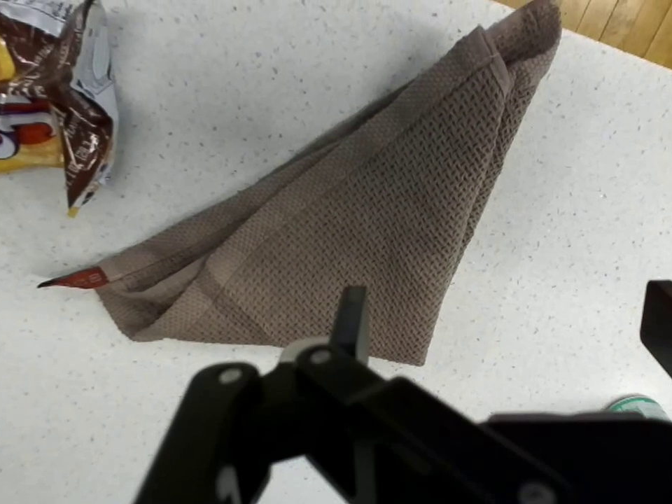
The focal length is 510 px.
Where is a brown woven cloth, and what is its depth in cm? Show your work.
Pixel: (360, 215)
Edges: (320, 139), (434, 323)
Apparent span = sqrt((434 - 320)**2 + (323 - 139)**2) = 216 px
True span ~ 14.2 cm
Distance = focal length * true span / apparent span = 510 * 14.2 / 216 = 33.5 cm
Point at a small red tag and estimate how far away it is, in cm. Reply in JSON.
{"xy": [89, 278], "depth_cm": 32.8}
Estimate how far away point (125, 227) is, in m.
0.331
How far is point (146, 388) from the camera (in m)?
0.397
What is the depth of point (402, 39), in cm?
29.1
